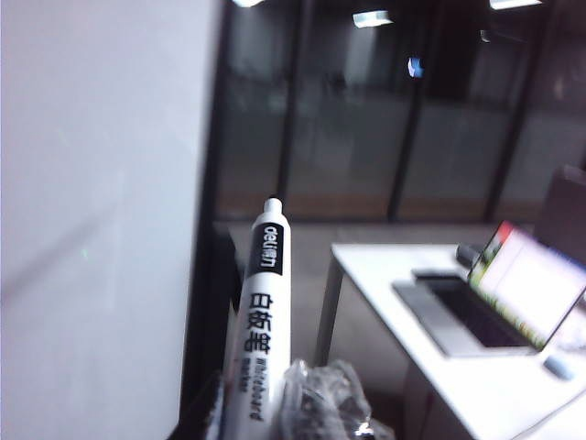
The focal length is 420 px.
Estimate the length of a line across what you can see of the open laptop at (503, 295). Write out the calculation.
Real span ≈ 36.5 cm
Edges: (431, 336), (569, 259)
Span in the image = √((569 - 431)² + (336 - 259)²) = 158 px
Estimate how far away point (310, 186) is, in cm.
321.8
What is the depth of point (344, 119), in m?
3.054
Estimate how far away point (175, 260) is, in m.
0.364
